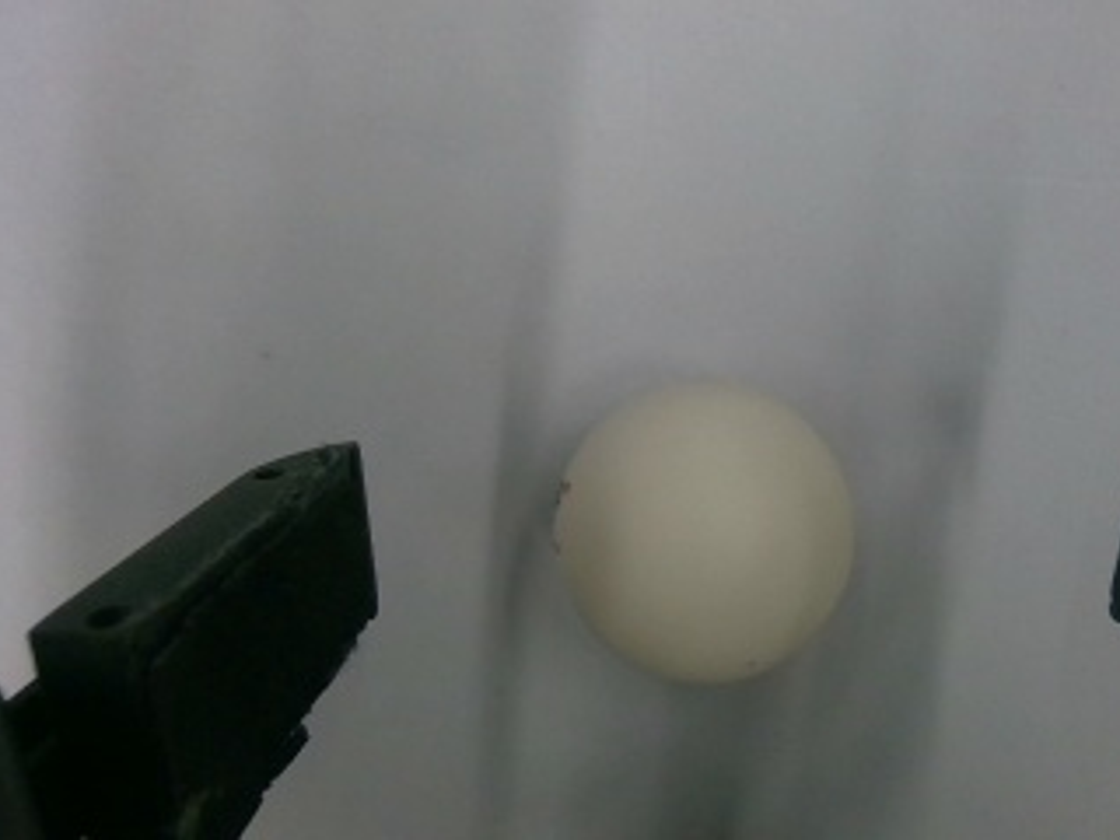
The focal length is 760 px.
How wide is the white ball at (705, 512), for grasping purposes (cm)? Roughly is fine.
4 cm
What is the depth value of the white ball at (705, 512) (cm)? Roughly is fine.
9 cm
